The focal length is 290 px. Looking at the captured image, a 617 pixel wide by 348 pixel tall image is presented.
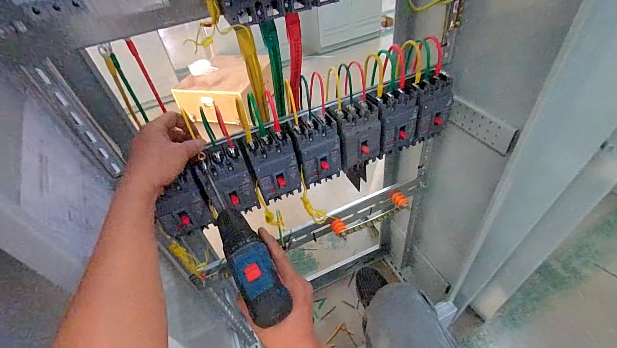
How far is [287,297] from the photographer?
32.2cm

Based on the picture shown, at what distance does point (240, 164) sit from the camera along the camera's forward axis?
18.52 inches

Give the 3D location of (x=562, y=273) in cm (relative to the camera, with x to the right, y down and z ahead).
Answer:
(103.6, 40.6, 117.7)

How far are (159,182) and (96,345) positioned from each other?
0.18m

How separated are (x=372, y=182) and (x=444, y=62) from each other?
83.3cm

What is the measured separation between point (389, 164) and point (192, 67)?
6.184 feet

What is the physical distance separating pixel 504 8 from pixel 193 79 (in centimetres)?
218.8

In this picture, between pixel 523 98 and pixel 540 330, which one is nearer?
pixel 523 98

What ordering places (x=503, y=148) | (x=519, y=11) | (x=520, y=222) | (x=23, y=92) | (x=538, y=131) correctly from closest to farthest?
(x=23, y=92) < (x=519, y=11) < (x=503, y=148) < (x=538, y=131) < (x=520, y=222)

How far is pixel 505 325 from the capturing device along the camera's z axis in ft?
3.47

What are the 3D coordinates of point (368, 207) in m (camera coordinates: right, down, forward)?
(0.165, 0.090, 0.790)

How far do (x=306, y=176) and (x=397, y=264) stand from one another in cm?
89.2

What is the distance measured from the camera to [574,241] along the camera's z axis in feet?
3.98

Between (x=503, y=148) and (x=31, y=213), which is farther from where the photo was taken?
(x=503, y=148)

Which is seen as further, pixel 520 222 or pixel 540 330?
pixel 540 330

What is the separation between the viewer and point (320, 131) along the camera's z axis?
506 mm

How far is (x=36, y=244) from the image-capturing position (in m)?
0.27

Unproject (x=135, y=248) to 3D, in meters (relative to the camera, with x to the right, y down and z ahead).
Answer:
(-0.176, 0.075, 0.293)

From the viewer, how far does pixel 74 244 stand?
319 mm

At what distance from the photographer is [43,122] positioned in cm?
35.9

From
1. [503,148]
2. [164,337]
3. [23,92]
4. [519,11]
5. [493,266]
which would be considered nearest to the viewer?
[164,337]

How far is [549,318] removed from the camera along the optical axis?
111.7cm

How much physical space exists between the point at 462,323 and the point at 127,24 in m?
1.27
